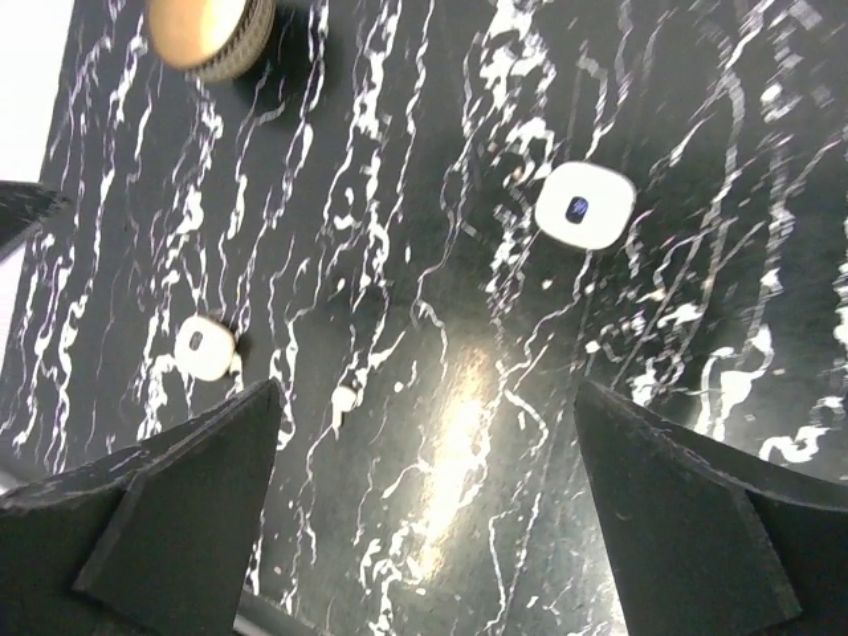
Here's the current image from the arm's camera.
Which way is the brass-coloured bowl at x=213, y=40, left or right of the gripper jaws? left
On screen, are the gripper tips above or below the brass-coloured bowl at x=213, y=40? below
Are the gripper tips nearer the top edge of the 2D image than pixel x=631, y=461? yes
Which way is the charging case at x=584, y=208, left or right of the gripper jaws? right
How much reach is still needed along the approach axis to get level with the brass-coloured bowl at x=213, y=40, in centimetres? 33.0 centimetres
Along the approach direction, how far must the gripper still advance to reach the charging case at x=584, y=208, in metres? 0.165 metres
